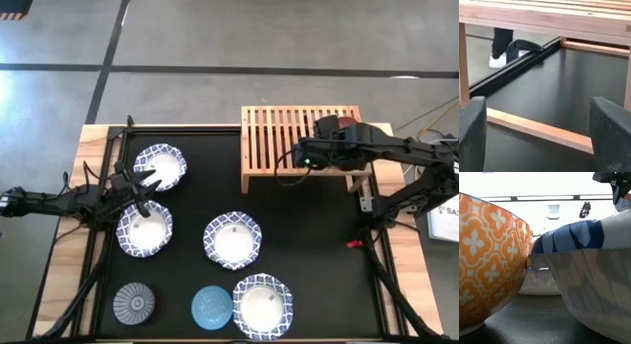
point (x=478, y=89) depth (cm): 54
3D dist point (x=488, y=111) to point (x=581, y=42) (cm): 39
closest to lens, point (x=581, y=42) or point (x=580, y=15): point (x=580, y=15)
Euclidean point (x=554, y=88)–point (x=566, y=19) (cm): 24
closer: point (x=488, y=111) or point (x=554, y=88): point (x=488, y=111)
